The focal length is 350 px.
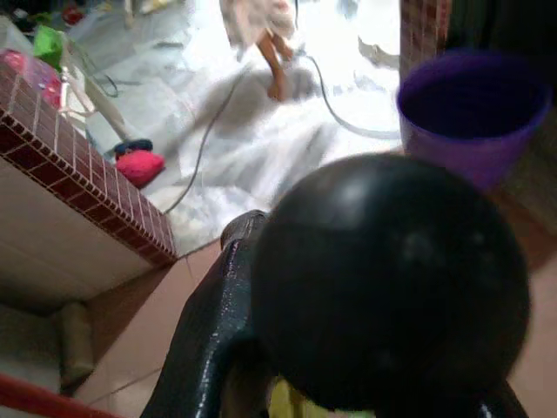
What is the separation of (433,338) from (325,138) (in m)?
1.137

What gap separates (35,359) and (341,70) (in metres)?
1.283

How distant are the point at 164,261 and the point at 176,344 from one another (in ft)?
3.405

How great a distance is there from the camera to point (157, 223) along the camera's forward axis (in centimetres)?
105.3

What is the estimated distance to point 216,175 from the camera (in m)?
1.208

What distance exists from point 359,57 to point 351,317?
143.1cm

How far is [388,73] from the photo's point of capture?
4.056ft

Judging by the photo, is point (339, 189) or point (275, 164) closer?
point (339, 189)

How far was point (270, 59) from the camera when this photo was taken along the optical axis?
1306mm

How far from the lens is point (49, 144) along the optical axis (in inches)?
27.82

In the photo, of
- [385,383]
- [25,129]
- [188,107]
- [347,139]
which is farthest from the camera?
[188,107]

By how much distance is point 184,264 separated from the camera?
1048 mm

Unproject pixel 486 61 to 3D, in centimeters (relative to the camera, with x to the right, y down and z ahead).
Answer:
(45.1, -31.3, 76.7)

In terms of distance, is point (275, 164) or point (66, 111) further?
point (275, 164)

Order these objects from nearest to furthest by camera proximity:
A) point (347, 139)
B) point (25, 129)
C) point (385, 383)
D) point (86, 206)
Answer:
point (385, 383) → point (25, 129) → point (86, 206) → point (347, 139)

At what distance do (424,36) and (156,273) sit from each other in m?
0.988

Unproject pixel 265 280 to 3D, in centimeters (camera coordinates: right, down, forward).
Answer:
(-0.2, 1.3, 6.0)

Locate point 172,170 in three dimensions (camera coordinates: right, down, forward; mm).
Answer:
(-387, -126, 1287)

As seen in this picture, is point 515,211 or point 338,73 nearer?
point 515,211

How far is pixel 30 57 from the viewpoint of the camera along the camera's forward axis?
98.0cm

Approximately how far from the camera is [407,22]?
93.3 centimetres

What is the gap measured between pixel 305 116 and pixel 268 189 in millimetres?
319

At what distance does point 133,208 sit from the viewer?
3.097 feet
